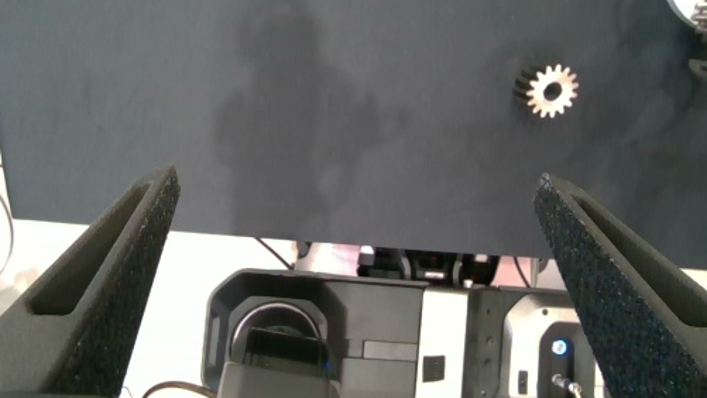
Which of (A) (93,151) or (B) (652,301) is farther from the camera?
(A) (93,151)

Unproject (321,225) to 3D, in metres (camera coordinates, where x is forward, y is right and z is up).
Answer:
(0.427, -0.031, -0.024)

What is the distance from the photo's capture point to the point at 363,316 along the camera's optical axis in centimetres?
49.9

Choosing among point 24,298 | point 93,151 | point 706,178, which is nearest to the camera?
point 24,298

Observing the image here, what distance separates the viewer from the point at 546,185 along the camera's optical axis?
0.12 metres

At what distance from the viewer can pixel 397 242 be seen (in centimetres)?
44.3

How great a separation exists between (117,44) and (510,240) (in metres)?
0.39

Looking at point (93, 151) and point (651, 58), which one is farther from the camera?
point (651, 58)

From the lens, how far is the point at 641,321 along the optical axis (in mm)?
88

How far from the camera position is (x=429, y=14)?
0.37 m

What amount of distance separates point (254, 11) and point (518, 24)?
0.21 meters

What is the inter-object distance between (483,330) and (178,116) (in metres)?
0.41

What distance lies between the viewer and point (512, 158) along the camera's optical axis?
1.388 feet

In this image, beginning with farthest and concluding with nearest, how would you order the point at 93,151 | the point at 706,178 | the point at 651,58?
the point at 706,178 → the point at 651,58 → the point at 93,151

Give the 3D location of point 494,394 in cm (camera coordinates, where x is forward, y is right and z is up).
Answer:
(54.6, 16.3, -22.8)

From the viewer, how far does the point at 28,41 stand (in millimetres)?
336

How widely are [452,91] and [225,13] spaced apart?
0.639 feet

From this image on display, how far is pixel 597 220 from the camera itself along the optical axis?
0.363ft

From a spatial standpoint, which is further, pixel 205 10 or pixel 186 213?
pixel 186 213

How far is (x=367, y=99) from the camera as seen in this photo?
387 mm

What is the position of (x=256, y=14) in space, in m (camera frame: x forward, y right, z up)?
(0.350, -0.076, 0.143)

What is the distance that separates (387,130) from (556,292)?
31.2 cm
